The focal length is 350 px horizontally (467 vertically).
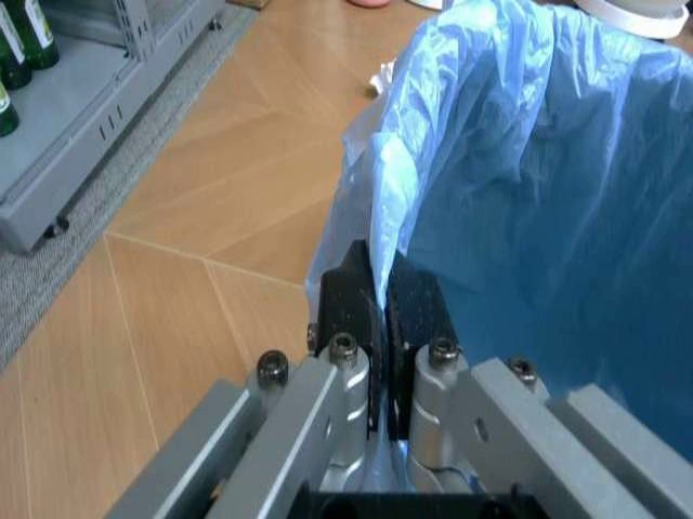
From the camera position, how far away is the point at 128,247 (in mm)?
616

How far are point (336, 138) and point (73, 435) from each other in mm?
636

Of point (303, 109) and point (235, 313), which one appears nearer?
point (235, 313)

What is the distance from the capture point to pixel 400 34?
1.180 meters

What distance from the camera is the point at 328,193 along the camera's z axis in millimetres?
720

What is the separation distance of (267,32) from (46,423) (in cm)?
95.4

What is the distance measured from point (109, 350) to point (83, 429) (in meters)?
0.089

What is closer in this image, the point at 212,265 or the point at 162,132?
the point at 212,265

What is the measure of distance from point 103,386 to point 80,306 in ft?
0.408

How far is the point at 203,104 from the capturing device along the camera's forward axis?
0.857 meters

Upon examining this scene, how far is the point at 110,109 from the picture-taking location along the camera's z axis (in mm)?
679

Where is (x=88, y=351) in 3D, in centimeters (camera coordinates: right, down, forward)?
(-37.9, 10.1, 51.2)

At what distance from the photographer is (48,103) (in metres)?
0.632

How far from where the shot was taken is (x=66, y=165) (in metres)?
0.590

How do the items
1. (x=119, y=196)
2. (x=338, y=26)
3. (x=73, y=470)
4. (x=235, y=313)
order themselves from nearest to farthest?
(x=73, y=470)
(x=235, y=313)
(x=119, y=196)
(x=338, y=26)

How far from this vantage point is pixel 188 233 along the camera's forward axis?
0.645 metres

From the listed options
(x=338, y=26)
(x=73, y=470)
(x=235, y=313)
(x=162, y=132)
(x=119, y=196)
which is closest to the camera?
(x=73, y=470)

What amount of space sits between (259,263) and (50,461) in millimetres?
345

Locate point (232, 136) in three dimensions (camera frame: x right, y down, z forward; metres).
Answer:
(-0.258, -0.215, 0.803)

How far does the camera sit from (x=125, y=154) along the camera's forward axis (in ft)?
2.389

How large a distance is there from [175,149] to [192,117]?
97mm

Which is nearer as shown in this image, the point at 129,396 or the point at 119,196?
the point at 129,396

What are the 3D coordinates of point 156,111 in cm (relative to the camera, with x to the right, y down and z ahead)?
(-44.2, -26.3, 81.6)
